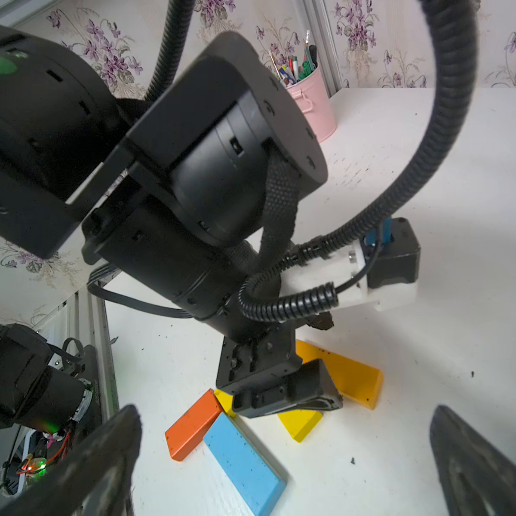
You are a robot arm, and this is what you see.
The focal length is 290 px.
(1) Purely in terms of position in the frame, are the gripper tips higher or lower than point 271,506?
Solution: higher
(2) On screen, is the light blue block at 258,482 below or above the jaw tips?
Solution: below
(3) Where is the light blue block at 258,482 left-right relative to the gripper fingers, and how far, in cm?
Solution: left 1.8 cm
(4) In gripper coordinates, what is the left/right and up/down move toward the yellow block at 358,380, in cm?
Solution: right 6.7 cm, down 11.0 cm
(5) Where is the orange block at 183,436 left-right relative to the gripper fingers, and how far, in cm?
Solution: left 9.6 cm
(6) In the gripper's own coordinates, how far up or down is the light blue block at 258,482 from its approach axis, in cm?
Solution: down 16.8 cm
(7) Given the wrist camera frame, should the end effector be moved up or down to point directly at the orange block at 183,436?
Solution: down
